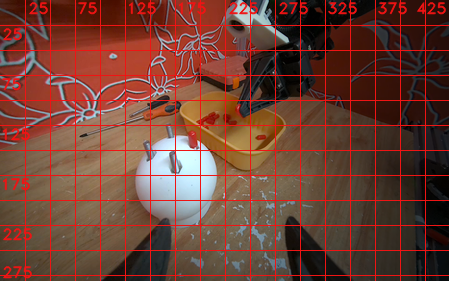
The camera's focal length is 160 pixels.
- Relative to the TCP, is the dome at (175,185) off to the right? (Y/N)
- N
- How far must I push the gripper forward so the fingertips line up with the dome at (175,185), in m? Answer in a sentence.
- The forward distance from the fingertips along the approach axis to the dome at (175,185) is 0.083 metres.
